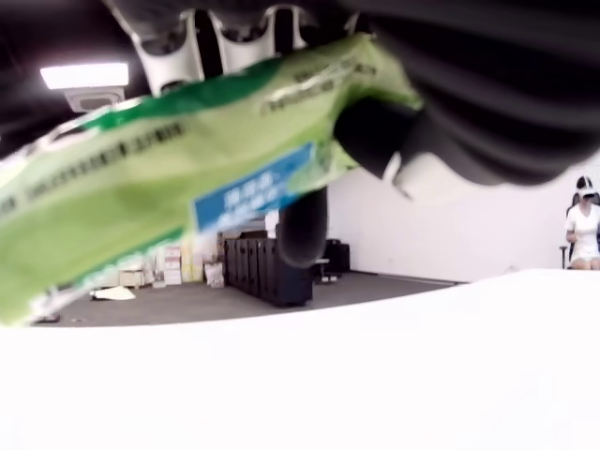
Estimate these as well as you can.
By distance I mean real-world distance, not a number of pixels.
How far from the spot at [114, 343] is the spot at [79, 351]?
Approximately 5.4 cm
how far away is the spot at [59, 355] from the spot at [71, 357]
Approximately 1.7 cm
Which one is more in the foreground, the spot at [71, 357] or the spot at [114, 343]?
The spot at [71, 357]
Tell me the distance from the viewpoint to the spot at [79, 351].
Approximately 37.4 cm
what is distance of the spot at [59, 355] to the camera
Approximately 34.9 cm
